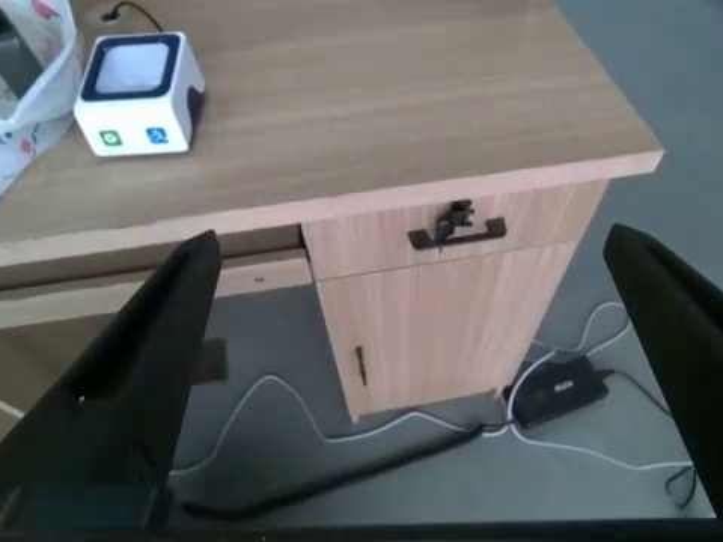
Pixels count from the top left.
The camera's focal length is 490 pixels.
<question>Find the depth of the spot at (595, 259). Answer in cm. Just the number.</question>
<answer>132</answer>
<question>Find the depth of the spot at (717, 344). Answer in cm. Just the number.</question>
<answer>8</answer>
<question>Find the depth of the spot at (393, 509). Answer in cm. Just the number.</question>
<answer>98</answer>
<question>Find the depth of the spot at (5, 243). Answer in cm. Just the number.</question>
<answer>45</answer>
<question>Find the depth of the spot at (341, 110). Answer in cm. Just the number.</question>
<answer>54</answer>
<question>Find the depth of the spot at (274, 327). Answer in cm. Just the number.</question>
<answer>116</answer>
